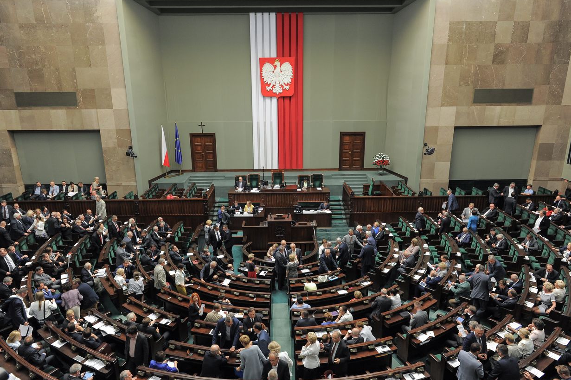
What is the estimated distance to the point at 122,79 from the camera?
15236 millimetres

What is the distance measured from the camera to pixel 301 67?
18337mm

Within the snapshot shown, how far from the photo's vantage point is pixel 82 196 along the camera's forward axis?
1438 centimetres

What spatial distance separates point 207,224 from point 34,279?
14.6 feet

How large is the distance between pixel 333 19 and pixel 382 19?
2442mm

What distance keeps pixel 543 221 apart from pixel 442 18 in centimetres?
865

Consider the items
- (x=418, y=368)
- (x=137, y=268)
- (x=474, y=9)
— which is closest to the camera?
(x=418, y=368)

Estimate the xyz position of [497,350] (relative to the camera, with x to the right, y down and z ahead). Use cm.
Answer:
(313, 237, 547)

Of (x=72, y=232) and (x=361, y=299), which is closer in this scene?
(x=361, y=299)

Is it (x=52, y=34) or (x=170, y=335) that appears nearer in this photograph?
(x=170, y=335)

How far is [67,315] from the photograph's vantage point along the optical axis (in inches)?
263

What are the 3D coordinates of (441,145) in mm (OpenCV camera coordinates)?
(6785, -1946, 15997)

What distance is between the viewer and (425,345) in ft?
22.5

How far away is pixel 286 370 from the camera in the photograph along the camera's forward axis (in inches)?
210

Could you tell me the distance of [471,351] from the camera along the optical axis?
5.58 metres

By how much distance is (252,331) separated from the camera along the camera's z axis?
6.69 metres

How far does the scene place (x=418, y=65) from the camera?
15.5 meters

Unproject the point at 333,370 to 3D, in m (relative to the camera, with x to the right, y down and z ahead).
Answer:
(0.78, 2.95, 6.04)

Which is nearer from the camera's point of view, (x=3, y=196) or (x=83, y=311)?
(x=83, y=311)

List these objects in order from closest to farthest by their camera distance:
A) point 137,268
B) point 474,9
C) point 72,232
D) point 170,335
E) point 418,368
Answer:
point 418,368
point 170,335
point 137,268
point 72,232
point 474,9

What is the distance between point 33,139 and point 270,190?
36.4ft

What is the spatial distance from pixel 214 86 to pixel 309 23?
18.4 feet

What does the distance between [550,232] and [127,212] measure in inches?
561
